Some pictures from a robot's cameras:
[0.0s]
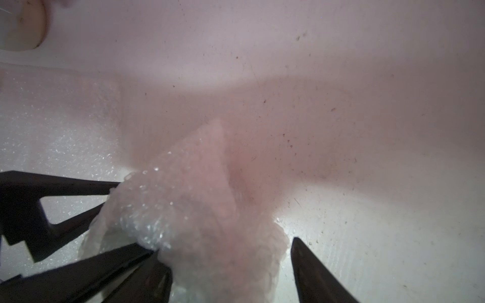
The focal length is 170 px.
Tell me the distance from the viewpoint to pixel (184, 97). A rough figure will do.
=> 17 cm
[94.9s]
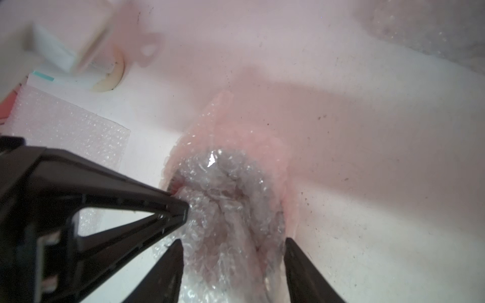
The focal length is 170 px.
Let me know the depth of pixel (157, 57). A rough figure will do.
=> 27 cm
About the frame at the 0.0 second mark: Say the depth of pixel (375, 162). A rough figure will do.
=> 14 cm
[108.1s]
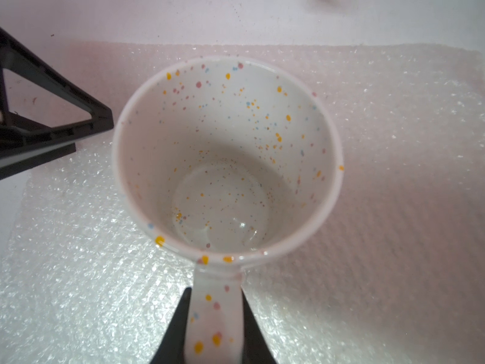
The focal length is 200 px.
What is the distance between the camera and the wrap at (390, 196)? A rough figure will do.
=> 18 cm
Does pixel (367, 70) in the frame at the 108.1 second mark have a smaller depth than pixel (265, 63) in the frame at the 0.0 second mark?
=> no
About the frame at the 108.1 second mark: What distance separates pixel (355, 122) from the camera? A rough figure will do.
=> 19 cm
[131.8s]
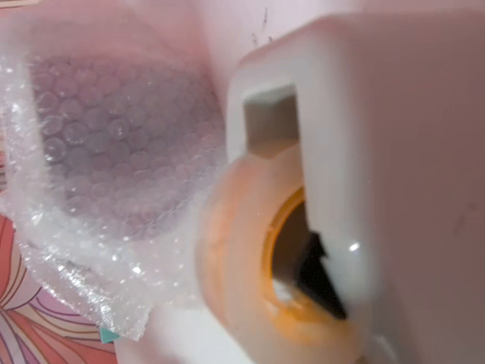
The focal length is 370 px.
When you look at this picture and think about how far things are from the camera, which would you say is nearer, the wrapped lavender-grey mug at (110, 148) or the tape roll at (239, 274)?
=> the tape roll
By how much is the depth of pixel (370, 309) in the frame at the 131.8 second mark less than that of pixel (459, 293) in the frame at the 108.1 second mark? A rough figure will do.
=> 9 cm
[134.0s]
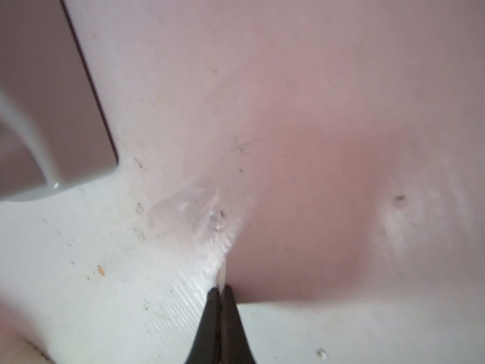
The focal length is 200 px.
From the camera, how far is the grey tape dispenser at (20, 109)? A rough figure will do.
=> 5 cm
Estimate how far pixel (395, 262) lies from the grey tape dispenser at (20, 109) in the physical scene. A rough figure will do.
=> 12 cm
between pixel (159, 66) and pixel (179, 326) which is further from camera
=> pixel (179, 326)
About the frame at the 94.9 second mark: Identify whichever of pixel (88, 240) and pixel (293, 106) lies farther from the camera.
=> pixel (293, 106)
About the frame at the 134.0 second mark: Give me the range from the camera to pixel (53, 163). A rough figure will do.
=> 6 cm
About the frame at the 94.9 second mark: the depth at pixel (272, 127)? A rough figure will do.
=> 20 cm
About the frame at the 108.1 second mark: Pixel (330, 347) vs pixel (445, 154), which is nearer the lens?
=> pixel (330, 347)
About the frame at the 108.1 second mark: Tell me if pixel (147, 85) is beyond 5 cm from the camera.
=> yes
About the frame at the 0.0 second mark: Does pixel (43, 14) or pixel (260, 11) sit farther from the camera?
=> pixel (43, 14)
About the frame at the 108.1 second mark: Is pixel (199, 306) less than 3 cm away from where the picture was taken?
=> no
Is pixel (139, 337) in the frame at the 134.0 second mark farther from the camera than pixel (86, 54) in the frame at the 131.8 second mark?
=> no
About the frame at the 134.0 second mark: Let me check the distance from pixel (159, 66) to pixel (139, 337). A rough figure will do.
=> 16 cm
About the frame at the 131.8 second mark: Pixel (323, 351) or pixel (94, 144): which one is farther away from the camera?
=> pixel (94, 144)
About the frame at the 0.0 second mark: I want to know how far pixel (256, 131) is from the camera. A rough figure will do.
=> 16 cm
